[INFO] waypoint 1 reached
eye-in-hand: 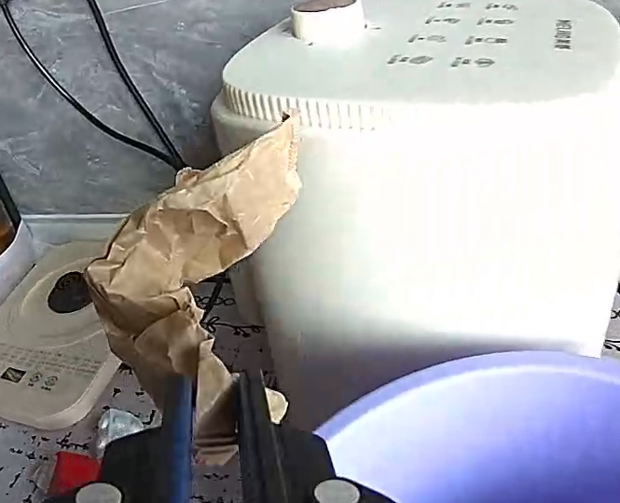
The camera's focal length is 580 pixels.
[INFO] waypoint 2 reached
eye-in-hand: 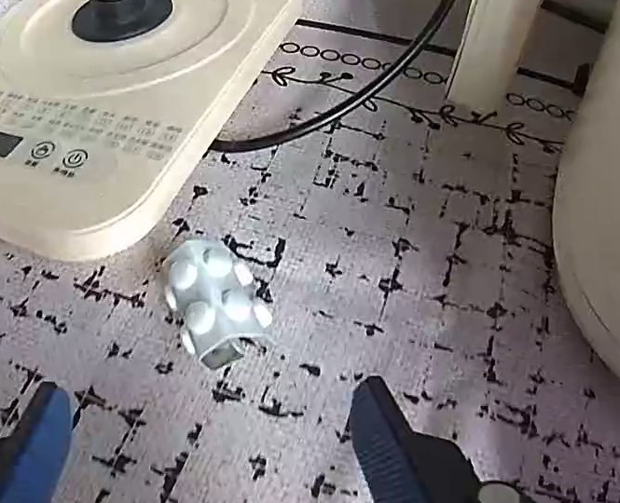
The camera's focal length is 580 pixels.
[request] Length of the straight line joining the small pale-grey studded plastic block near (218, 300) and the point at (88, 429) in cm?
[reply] 6.4 cm
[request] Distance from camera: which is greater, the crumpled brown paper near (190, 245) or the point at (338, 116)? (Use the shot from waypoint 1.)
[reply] The point at (338, 116)
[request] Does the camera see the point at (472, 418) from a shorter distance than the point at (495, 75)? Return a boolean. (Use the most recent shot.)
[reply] True
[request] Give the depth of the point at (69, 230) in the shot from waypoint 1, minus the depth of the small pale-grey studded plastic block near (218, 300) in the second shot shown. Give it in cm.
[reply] 41.1 cm
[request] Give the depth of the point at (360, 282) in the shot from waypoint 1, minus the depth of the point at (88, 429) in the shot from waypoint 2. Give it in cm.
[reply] 6.5 cm
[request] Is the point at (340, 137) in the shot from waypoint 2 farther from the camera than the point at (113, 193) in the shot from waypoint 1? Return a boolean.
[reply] False
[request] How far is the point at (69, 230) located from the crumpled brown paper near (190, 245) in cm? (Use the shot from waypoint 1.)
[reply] 50.2 cm
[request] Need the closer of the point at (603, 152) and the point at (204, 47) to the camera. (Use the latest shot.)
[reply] The point at (603, 152)
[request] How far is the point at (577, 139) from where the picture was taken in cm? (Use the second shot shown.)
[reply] 20.8 cm
